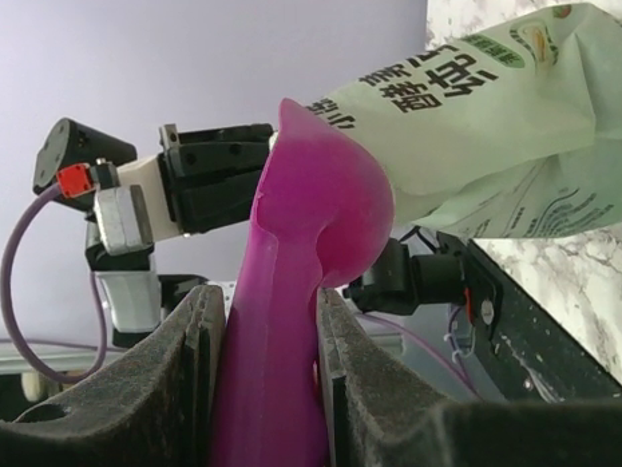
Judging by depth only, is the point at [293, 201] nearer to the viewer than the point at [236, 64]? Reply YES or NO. YES
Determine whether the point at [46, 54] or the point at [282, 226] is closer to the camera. Should be the point at [282, 226].
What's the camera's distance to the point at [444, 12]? It's 76.2 cm away.
